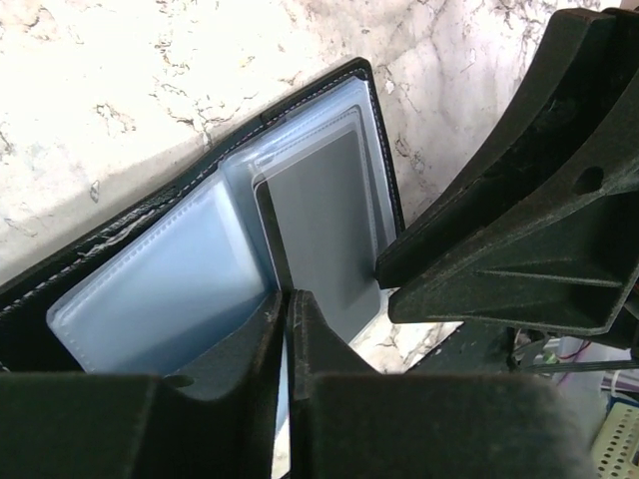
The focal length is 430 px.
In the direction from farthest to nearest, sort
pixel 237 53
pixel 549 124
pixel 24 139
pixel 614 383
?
1. pixel 614 383
2. pixel 549 124
3. pixel 237 53
4. pixel 24 139

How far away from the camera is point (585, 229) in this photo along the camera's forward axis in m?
0.152

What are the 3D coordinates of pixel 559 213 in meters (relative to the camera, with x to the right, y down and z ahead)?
(0.075, -0.008, 0.137)

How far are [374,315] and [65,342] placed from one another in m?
0.125

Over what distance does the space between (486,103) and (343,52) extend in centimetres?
13.2

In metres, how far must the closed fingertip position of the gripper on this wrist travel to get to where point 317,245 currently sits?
0.023

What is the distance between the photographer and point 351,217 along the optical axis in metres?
0.169

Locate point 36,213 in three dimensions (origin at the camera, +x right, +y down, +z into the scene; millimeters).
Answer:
(-70, -6, 104)

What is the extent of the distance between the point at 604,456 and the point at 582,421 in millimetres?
94

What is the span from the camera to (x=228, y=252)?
13.5 centimetres

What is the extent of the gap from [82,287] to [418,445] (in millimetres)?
103

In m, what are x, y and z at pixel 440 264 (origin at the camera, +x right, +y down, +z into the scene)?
(0.044, 0.009, 0.157)

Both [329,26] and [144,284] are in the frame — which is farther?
[329,26]

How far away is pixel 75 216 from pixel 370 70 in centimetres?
12.9

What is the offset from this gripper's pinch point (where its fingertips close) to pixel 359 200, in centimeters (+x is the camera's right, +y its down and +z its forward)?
(2.7, -3.6, 2.3)

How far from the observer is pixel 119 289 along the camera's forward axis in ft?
0.372

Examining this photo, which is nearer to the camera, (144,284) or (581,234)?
(144,284)

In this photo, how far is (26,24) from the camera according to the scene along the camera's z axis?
0.320 feet

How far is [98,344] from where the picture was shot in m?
0.111

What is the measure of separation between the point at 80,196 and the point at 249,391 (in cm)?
7.6

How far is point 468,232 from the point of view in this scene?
178 mm

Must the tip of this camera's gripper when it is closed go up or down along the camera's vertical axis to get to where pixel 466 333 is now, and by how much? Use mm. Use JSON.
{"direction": "down", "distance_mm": 43}

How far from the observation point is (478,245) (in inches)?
5.92

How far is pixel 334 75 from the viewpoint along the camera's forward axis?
6.62 inches

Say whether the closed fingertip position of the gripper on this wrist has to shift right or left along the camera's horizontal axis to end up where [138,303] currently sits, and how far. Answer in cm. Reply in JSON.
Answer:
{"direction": "left", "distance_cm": 3.9}

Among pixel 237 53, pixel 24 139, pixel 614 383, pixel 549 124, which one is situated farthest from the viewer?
pixel 614 383
